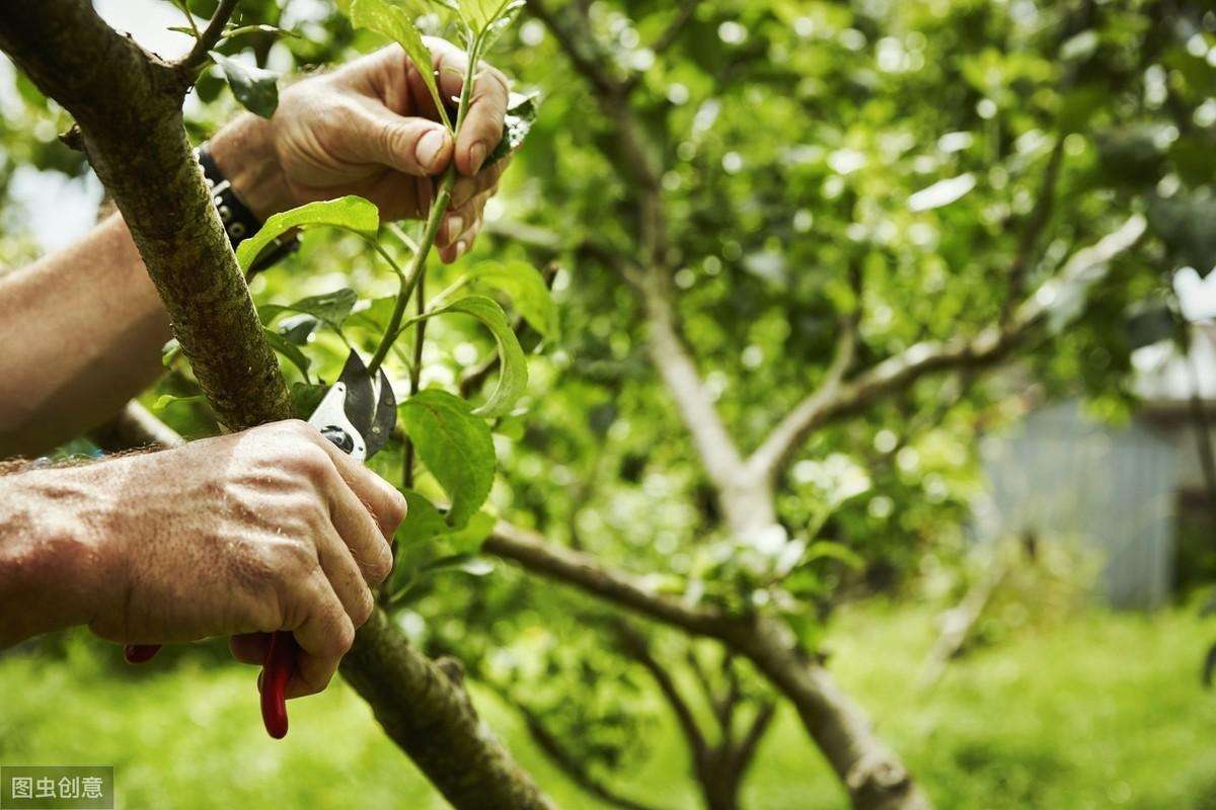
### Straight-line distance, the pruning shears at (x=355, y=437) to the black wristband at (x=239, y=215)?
As the crow flies, the pruning shears at (x=355, y=437) to the black wristband at (x=239, y=215) is 151 mm.

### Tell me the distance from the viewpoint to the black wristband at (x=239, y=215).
The distance from the camera to the black wristband at (x=239, y=215) comes out to 559 mm.

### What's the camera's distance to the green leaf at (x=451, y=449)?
Relative to the camera, the green leaf at (x=451, y=449) sits at a depth of 484 mm.

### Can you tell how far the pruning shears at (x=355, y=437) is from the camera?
The distance between the lens and the pruning shears at (x=355, y=437) is 451 mm.

